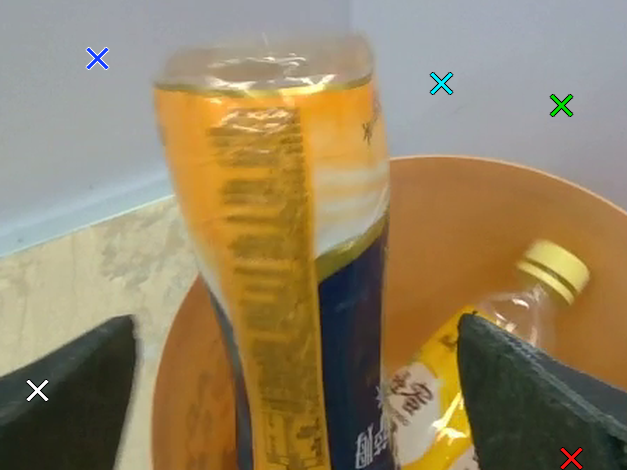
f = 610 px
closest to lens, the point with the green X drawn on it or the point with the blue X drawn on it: the point with the green X drawn on it
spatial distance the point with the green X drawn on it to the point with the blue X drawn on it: 350 mm
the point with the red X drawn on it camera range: 85 mm
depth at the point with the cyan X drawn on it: 441 mm
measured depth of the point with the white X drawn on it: 94 mm
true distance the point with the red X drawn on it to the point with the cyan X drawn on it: 386 mm
